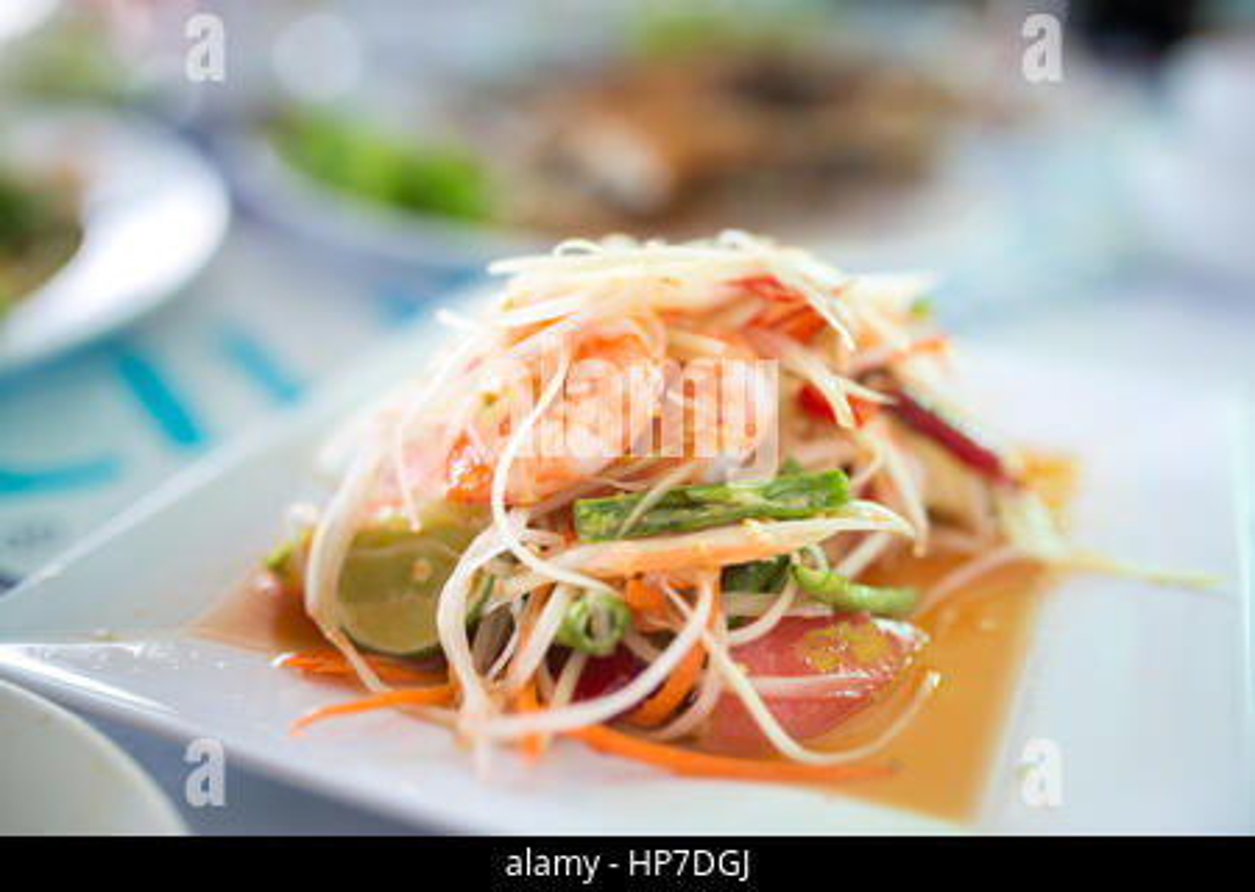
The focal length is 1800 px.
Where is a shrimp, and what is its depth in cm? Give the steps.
Pixel: (567, 422)
Edge pixels: (447, 491), (665, 347)
Size in the image = √((665 - 447)² + (491 - 347)²) = 261 px
True size ≈ 4.5 cm
Depth = focal length × true size / size in the image = 1800 × 4.5 / 261 = 31.0 cm
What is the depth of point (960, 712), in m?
0.302
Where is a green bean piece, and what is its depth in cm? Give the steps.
Pixel: (712, 505)
Edge pixels: (575, 522), (849, 489)
Size in the image = √((849 - 575)² + (522 - 489)²) = 276 px
True size ≈ 4.7 cm
Depth = focal length × true size / size in the image = 1800 × 4.7 / 276 = 30.7 cm
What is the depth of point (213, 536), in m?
0.334
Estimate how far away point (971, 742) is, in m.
0.293
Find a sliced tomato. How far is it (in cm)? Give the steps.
Pixel: (818, 662)
Edge pixels: (706, 731), (913, 628)
Size in the image = √((913 - 706)² + (731 - 628)²) = 231 px
True size ≈ 3.9 cm
Depth = focal length × true size / size in the image = 1800 × 3.9 / 231 = 30.4 cm
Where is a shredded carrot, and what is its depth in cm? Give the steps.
Pixel: (720, 762)
Edge pixels: (567, 734), (888, 776)
Size in the image = √((888 - 567)² + (776 - 734)²) = 324 px
True size ≈ 5.1 cm
Depth = focal length × true size / size in the image = 1800 × 5.1 / 324 = 28.3 cm
